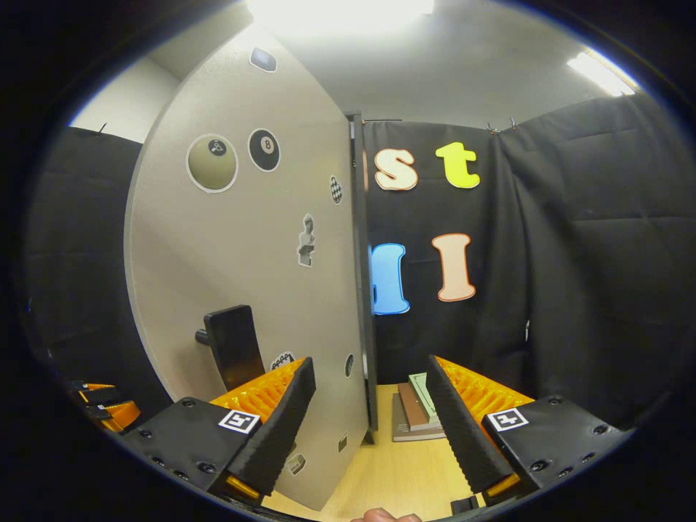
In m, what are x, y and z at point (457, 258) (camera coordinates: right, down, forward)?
(0.442, -0.014, 0.858)

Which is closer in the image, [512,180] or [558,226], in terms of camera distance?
[558,226]

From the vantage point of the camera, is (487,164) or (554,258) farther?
(487,164)

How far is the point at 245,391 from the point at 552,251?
947mm

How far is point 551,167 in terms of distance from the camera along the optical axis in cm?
57.4

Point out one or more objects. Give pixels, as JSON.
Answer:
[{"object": "handle", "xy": [233, 346]}]

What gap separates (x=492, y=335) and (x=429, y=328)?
0.286 m

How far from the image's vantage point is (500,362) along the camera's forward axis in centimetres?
72.9

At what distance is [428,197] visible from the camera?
0.890 metres

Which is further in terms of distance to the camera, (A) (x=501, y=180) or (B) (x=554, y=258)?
(A) (x=501, y=180)

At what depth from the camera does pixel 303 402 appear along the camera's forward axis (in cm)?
11.0

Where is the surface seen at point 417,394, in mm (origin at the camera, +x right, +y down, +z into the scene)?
(203, 459, 569)

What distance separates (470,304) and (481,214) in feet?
1.457

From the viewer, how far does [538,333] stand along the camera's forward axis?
59.7cm

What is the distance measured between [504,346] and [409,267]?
56.3 centimetres

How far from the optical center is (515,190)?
0.778m

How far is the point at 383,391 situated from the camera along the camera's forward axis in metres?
0.726

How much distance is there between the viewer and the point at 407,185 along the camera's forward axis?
35.14 inches
